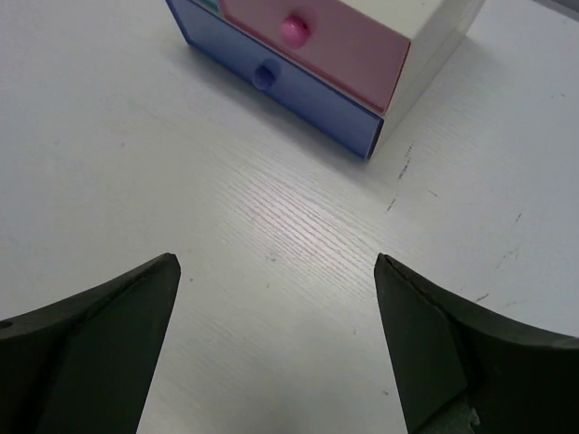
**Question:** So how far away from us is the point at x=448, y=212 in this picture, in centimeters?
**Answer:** 31.7

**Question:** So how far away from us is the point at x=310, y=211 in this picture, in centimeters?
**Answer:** 32.6

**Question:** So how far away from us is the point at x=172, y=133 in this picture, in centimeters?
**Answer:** 35.5

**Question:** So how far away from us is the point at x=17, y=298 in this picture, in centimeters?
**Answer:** 32.7

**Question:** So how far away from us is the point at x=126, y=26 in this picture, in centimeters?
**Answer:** 39.1

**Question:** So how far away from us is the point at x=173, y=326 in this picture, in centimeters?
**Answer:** 31.1

